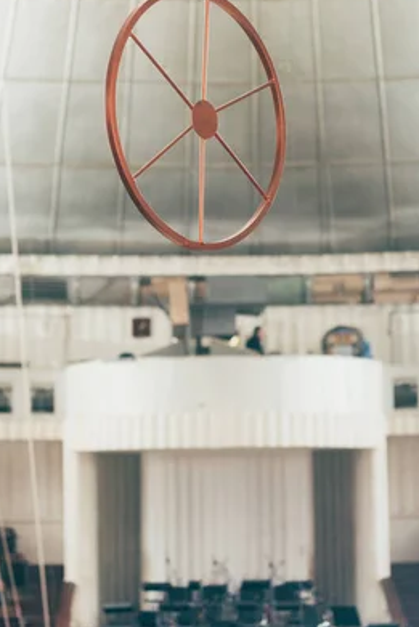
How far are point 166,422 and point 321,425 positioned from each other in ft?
7.26

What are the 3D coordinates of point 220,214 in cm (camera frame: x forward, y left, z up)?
(3030, -18, 163)

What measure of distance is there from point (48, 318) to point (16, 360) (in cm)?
92

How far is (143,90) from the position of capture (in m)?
29.2

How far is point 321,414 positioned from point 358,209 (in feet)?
17.0

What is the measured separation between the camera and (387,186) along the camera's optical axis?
3030 cm

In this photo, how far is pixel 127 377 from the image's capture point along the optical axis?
2631 cm

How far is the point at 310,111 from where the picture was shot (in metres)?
29.6

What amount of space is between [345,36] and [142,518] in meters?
8.17

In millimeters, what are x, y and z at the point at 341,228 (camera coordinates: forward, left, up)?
(30467, -2161, 1397)

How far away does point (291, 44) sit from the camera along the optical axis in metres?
29.0

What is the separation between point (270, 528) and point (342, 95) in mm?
7089

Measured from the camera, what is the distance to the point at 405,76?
29220 millimetres

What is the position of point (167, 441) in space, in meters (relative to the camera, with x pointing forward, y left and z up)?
(26.13, 0.59, -1.80)

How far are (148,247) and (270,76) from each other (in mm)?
14787

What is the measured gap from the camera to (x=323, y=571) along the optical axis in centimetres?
2947

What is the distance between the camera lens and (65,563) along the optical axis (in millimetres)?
29120

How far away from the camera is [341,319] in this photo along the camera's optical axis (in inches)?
1200
